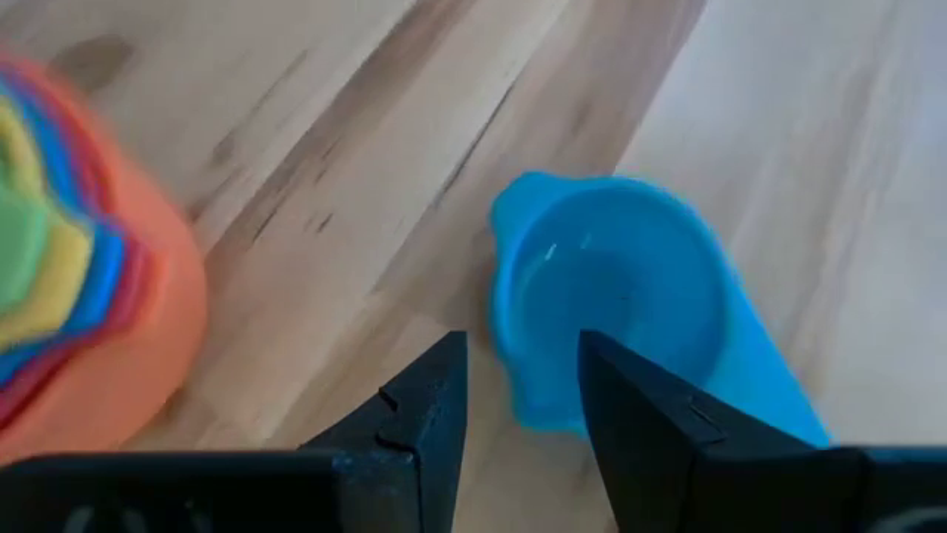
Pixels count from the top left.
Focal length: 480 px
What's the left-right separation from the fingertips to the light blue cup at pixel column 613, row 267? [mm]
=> Right by 27 millimetres.
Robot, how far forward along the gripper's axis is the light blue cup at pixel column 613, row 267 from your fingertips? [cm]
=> 3.2 centimetres.
